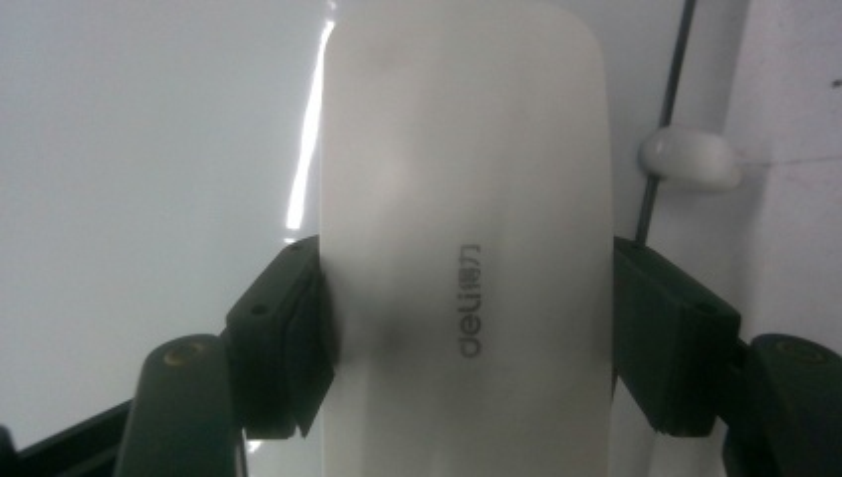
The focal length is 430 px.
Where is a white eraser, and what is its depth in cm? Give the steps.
Pixel: (467, 247)
Endpoints: (322, 238), (612, 238)
Apparent size = 612 - 322 = 290 px
Physical size ~ 5.8 cm
Depth = focal length * physical size / apparent size = 430 * 5.8 / 290 = 8.6 cm
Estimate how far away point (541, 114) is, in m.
0.087
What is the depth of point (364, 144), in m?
0.087
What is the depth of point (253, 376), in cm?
6.8
